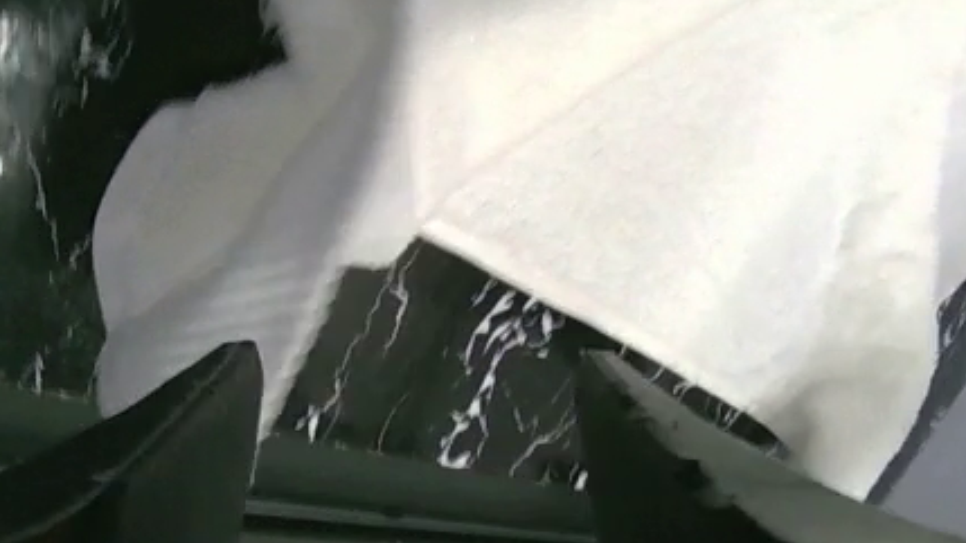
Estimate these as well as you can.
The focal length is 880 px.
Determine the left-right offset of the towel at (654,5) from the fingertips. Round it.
right 8 cm
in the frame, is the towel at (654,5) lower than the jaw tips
no
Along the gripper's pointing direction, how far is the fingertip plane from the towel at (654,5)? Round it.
18 cm
